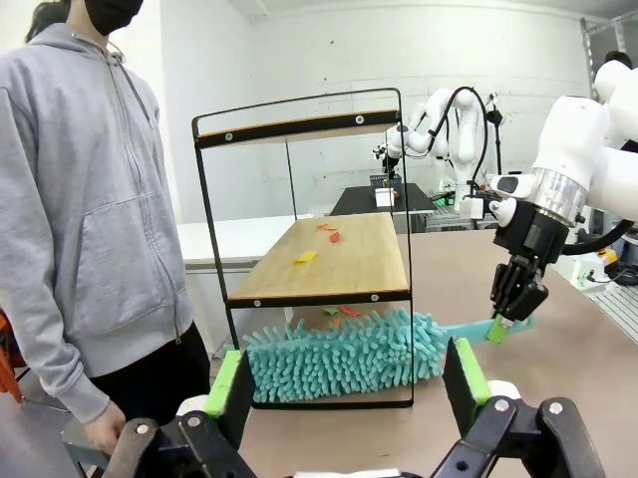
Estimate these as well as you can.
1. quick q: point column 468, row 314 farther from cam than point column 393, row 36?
No
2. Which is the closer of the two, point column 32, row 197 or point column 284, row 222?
Point column 32, row 197
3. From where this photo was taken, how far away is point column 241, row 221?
167.3 centimetres
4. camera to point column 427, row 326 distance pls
44.9 centimetres
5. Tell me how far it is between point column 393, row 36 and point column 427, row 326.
364.8 centimetres
